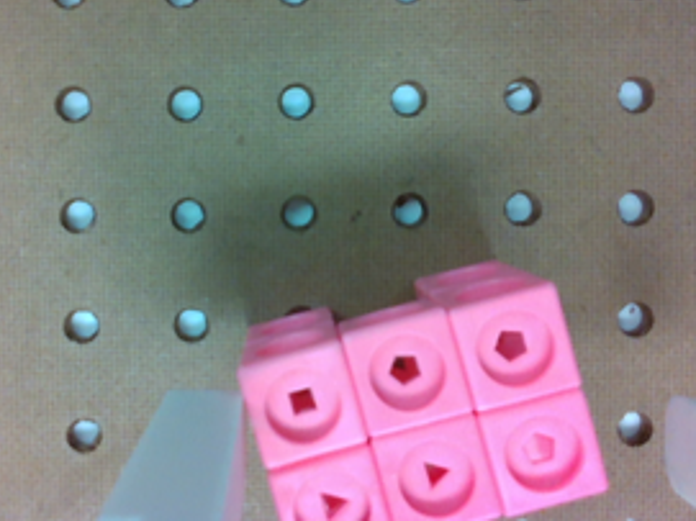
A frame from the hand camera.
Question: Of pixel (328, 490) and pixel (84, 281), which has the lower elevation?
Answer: pixel (84, 281)

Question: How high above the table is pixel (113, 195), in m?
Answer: around 0.000 m

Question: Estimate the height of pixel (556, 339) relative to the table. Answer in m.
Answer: around 0.041 m

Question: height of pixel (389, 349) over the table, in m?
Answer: around 0.039 m

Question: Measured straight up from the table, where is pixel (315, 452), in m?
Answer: around 0.040 m

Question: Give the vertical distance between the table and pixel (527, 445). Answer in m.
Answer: around 0.038 m

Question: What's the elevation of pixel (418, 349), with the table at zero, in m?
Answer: around 0.040 m

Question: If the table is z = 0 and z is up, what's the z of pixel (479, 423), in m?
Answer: around 0.040 m

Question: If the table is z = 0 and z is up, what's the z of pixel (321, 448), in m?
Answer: around 0.040 m

